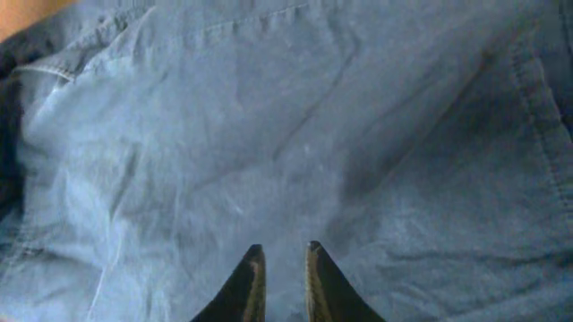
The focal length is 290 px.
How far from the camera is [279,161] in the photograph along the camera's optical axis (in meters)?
0.195

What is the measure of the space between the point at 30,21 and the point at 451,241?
38.6 centimetres

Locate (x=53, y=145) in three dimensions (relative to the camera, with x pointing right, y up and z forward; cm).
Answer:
(-21.3, 1.3, 26.6)

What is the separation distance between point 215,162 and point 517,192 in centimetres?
18.3

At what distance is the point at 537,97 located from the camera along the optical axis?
0.484 feet

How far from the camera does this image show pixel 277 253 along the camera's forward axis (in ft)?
0.653

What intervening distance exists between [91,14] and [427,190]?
0.291 m

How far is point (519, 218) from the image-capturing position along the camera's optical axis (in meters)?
0.153

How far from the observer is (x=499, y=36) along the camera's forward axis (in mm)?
151

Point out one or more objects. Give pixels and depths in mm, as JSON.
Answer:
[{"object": "blue cloth", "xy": [312, 134], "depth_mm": 187}]

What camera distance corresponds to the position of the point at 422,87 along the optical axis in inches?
6.48

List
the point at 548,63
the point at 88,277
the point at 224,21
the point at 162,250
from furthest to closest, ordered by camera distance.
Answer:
1. the point at 88,277
2. the point at 162,250
3. the point at 224,21
4. the point at 548,63

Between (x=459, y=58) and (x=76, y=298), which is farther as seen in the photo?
(x=76, y=298)

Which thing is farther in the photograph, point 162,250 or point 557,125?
point 162,250

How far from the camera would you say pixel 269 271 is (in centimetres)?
20.1

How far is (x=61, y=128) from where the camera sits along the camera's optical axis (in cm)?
25.9

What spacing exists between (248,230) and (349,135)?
96 millimetres

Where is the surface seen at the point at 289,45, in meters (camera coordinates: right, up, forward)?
(0.004, 0.074, 0.188)
